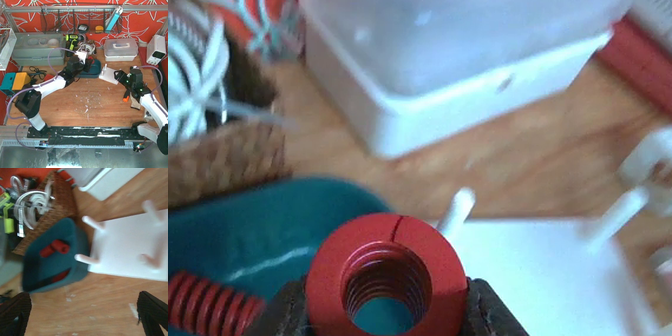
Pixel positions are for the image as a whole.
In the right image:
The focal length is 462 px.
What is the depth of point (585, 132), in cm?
44.7
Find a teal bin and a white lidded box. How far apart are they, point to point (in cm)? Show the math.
Teal bin: pixel (235, 242), depth ≈ 27.0 cm
White lidded box: pixel (458, 29), depth ≈ 30.9 cm
Gap across the image ≈ 19.2 cm
Depth gap = 30.9 − 27.0 = 3.9 cm
Distance = √(gap across the image² + depth gap²) = √(19.2² + 3.9²) = 19.6 cm
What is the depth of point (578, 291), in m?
0.310
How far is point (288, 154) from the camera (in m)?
0.364
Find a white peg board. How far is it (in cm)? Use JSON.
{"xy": [553, 312], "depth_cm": 29.7}
